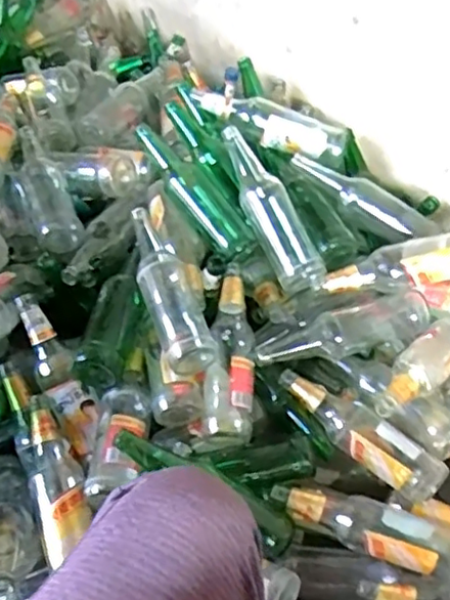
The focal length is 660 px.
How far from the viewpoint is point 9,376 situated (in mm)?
924

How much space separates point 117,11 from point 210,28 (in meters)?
0.415

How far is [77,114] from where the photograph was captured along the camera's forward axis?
132.2cm

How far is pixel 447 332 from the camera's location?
3.112 ft

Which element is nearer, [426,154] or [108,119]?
[426,154]

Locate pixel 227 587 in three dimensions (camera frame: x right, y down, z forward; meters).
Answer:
(0.001, 0.189, 0.419)

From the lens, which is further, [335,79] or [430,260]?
[335,79]

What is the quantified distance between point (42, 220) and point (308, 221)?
1.400 ft

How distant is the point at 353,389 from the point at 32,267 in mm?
524

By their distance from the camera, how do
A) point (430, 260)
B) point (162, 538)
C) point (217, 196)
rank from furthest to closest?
point (217, 196) > point (430, 260) > point (162, 538)

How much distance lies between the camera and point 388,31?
1075 mm

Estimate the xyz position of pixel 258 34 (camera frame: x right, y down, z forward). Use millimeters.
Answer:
(69, -529, 1370)

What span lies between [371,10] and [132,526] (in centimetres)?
94.9

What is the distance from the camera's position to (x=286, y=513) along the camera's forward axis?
84.8 centimetres

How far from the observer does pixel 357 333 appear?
1010mm

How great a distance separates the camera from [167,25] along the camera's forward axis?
1.660 m

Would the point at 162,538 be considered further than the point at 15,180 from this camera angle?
No

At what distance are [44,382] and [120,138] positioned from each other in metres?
0.562

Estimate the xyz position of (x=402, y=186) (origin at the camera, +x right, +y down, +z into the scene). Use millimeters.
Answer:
(310, -196, 1147)

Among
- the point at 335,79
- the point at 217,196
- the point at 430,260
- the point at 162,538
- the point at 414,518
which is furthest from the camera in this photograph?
the point at 335,79

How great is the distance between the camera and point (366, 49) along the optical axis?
1.126 metres

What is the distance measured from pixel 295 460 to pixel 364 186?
17.73 inches

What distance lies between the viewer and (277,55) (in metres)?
1.356
